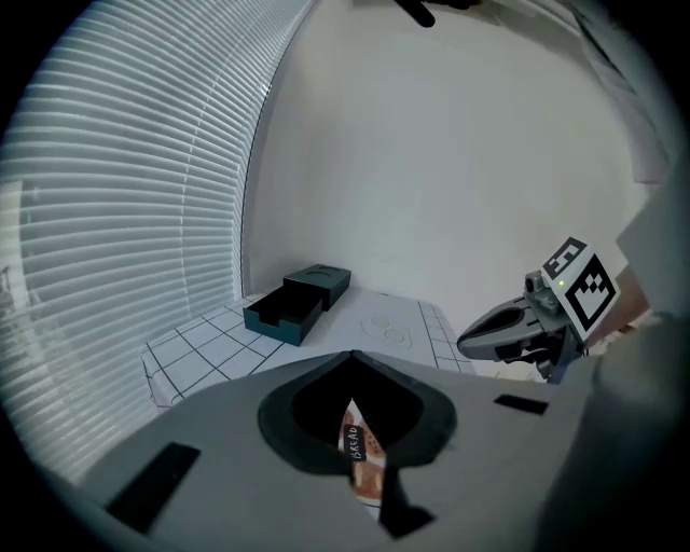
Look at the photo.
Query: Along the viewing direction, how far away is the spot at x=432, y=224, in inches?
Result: Approximately 20.6 in.
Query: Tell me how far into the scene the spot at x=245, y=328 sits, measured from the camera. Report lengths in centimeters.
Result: About 29.9 cm from the camera.
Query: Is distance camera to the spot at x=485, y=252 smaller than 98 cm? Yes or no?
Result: Yes
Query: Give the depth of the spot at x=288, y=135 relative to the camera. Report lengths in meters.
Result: 0.431 m.
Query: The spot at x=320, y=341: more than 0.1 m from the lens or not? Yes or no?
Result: Yes
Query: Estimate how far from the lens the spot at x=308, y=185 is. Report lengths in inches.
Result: Roughly 23.6 in.
